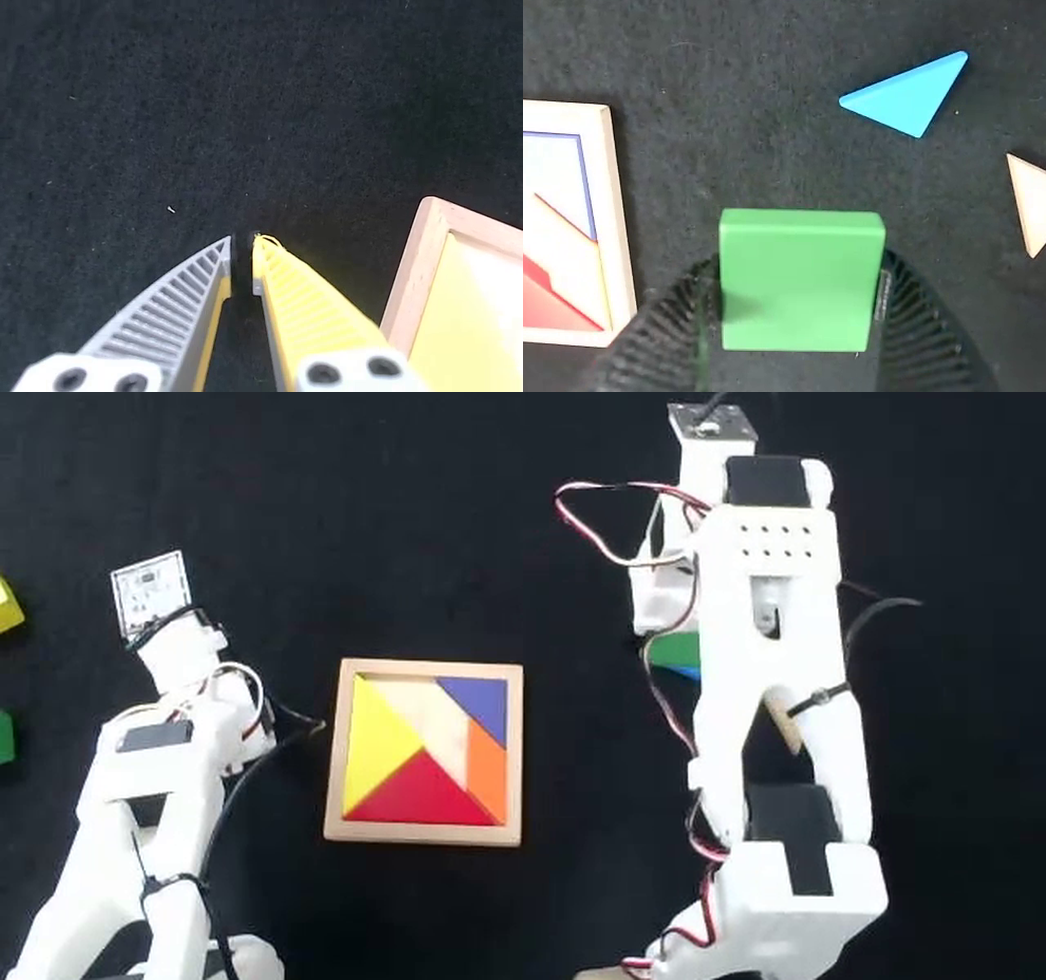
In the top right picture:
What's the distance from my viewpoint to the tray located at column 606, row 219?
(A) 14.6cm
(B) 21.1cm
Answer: B
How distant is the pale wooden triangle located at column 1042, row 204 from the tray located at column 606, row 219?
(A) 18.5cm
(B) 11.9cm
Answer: A
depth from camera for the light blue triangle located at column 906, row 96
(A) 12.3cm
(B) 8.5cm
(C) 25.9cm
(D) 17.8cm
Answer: D
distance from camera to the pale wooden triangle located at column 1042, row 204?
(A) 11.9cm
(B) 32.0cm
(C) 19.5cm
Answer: C
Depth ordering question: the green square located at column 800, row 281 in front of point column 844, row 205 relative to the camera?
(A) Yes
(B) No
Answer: A
